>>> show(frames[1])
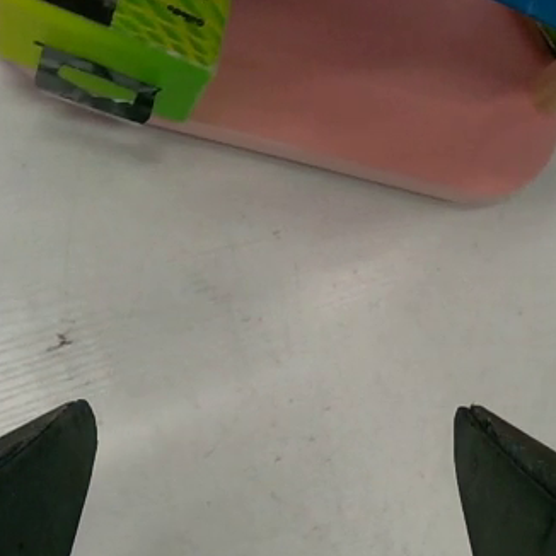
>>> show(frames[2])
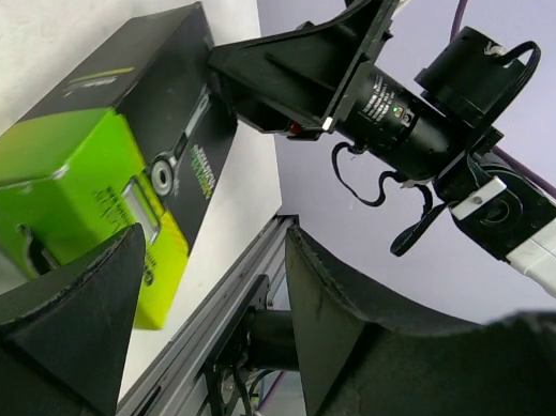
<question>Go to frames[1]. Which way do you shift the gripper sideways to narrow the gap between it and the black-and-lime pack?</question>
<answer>Left</answer>
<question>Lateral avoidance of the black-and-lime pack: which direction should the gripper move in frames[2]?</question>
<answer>Right</answer>
